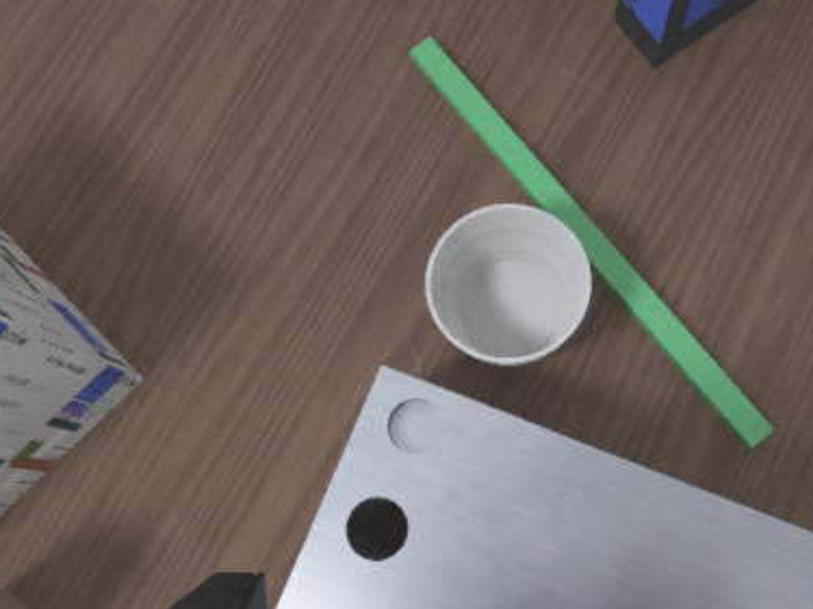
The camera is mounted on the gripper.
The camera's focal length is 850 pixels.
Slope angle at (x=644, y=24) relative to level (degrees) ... 90
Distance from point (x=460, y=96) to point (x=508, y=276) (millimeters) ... 74
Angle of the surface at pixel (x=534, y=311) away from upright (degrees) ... 90
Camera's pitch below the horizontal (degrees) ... 72
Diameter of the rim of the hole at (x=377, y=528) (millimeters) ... 19
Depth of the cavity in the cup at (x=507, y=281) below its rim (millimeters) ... 36
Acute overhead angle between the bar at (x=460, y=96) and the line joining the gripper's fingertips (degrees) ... 51
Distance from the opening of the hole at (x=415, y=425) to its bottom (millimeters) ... 6
